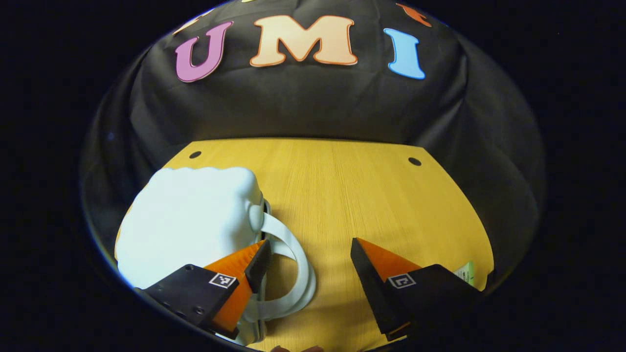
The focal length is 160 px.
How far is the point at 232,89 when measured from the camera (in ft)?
1.339

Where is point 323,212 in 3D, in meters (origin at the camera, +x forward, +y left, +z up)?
(0.313, -0.022, -0.078)

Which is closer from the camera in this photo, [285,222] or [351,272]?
[351,272]

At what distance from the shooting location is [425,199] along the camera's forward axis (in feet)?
1.117

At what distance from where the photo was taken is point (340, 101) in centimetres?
46.8

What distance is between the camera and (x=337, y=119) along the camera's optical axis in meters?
0.520

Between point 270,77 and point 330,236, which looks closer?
point 330,236

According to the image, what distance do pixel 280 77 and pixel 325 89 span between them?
155mm

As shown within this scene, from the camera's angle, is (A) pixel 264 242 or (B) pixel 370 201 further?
(B) pixel 370 201

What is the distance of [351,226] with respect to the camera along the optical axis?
287 mm

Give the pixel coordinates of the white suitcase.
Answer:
[190,225]

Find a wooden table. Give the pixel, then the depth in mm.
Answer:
(342, 195), 354 mm

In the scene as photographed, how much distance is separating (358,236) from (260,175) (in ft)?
0.974

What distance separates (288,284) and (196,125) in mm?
718

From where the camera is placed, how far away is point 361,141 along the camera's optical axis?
0.583 metres

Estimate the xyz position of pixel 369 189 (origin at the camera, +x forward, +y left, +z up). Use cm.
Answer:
(37.2, -14.2, -2.8)

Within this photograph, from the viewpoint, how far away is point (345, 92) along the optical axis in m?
0.442

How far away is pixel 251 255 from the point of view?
0.109 meters

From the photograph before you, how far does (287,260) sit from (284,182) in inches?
8.69
